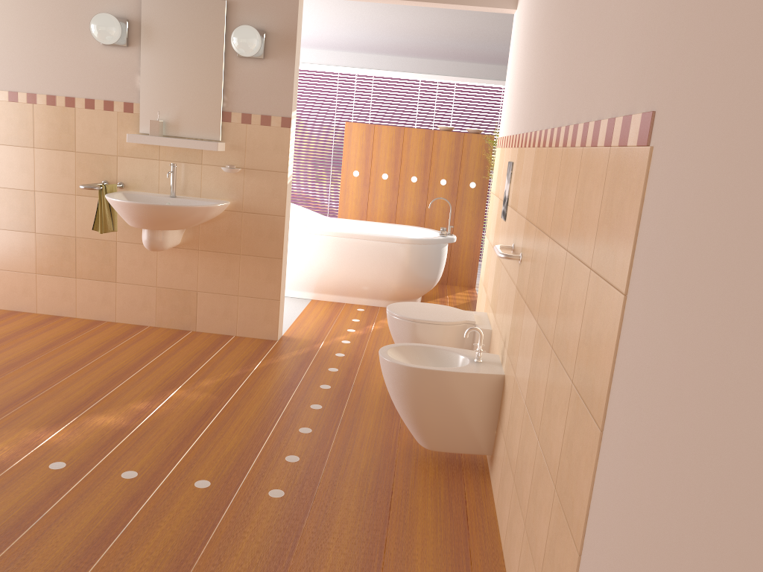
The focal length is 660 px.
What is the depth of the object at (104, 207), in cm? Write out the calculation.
Edge pixels: (104, 184), (104, 233)
True span ≈ 29.4 cm
Span in the image = 233 - 184 = 49 px
Depth = focal length · true span / span in the image = 660 · 29.4 / 49 = 396.0 cm
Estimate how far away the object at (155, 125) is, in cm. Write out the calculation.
Edge pixels: (159, 111), (159, 136)
True span ≈ 15.1 cm
Span in the image = 136 - 111 = 25 px
Depth = focal length · true span / span in the image = 660 · 15.1 / 25 = 398.6 cm
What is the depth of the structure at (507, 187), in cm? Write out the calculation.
Edge pixels: (511, 160), (503, 220)
True span ≈ 28.8 cm
Span in the image = √((511 - 503)² + (220 - 160)²) = 61 px
Depth = focal length · true span / span in the image = 660 · 28.8 / 61 = 311.6 cm
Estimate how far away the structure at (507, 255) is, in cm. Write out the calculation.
Edge pixels: (493, 247), (522, 255)
True span ≈ 11.8 cm
Span in the image = √((522 - 493)² + (255 - 247)²) = 30 px
Depth = focal length · true span / span in the image = 660 · 11.8 / 30 = 259.6 cm
